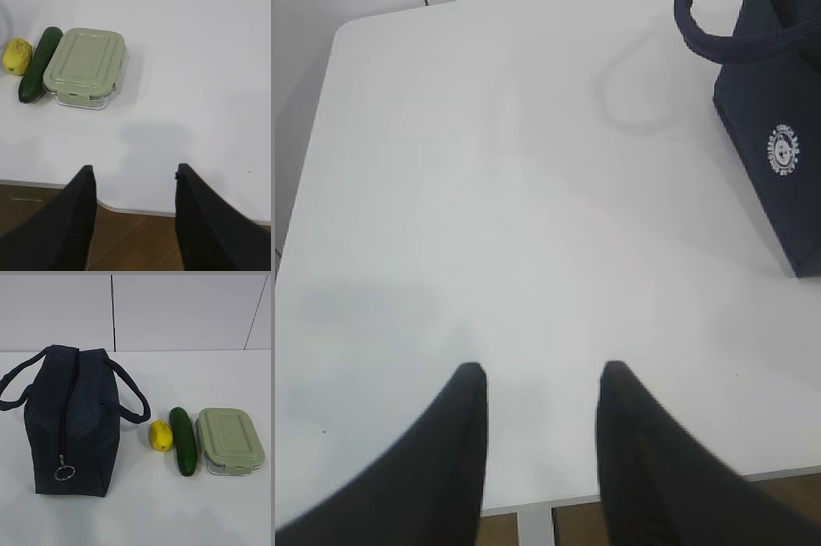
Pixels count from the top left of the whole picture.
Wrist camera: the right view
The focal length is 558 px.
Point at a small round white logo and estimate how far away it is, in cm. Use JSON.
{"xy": [783, 149], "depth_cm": 38.8}
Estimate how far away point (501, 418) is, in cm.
36.5
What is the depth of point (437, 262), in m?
0.45
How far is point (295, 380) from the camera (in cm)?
40.7
